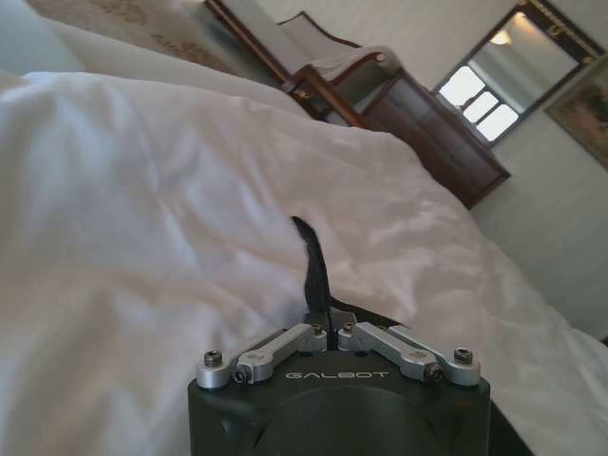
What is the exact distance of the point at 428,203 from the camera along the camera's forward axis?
1039 millimetres

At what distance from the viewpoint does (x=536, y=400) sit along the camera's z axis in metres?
0.521

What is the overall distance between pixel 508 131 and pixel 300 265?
127.62 inches

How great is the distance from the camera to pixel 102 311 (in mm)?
195

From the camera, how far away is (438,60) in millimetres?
3116

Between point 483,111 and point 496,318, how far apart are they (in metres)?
2.890

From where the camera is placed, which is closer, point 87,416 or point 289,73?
point 87,416

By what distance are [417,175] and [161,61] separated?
841 millimetres

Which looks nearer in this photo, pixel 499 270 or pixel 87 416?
pixel 87 416

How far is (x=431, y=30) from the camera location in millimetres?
3090

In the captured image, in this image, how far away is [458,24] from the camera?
9.866ft

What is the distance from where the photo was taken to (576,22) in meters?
2.729

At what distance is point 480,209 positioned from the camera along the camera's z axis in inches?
127.12

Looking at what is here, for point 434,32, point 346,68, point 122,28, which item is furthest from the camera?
point 434,32

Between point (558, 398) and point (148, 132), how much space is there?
0.688 meters

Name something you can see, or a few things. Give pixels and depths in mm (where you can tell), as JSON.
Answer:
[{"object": "duvet", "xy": [142, 237], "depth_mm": 249}, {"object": "T-shirt", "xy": [313, 269]}]

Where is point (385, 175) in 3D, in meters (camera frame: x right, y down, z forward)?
(0.181, -0.133, 0.860)

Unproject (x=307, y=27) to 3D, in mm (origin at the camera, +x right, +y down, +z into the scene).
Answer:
(11, -1850, 3343)
